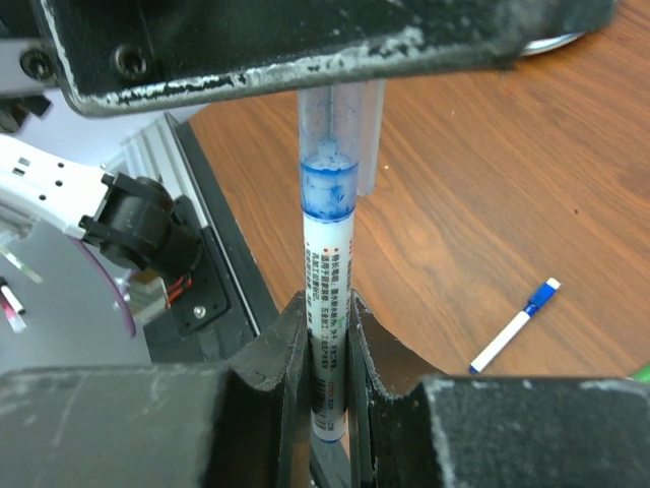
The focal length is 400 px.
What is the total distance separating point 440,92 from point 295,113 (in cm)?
20.1

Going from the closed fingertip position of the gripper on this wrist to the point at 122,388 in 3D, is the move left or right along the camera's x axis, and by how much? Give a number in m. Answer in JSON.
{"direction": "left", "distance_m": 0.016}

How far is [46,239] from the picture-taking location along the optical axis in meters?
0.631

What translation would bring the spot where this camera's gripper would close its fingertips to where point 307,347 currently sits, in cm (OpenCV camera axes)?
(-0.5, 0.7, -4.7)

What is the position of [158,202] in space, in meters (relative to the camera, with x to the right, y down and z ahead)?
(-0.179, -0.049, 0.409)

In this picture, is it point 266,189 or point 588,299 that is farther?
point 266,189

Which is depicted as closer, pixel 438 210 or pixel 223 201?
pixel 438 210

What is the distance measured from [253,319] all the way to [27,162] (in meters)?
0.259

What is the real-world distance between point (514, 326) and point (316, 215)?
32.2 centimetres

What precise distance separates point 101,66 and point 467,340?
1.174 feet

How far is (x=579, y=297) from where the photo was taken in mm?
349

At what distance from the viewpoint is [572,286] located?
355 millimetres

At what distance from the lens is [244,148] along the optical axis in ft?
1.879

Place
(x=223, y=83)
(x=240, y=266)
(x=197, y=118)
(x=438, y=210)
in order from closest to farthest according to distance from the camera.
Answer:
(x=223, y=83) < (x=438, y=210) < (x=240, y=266) < (x=197, y=118)

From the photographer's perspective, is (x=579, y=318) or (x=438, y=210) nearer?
(x=579, y=318)

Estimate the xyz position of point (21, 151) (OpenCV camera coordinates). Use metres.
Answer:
(-0.271, -0.085, 0.343)

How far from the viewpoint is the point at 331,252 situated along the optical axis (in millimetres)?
90

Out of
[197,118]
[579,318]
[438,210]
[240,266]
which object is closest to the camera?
[579,318]

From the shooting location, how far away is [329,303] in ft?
0.323

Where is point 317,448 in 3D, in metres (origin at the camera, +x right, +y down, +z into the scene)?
(-0.015, 0.187, 0.375)

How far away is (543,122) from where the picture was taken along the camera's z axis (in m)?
0.430

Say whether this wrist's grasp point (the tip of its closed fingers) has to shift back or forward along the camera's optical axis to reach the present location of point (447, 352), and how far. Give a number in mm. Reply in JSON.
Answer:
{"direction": "forward", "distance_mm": 219}

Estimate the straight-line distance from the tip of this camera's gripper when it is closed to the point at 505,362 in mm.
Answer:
264

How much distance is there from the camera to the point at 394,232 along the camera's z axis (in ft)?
1.434

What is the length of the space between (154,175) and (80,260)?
0.544 ft

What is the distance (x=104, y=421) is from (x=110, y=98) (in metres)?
0.063

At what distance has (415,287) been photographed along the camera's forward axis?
0.404 m
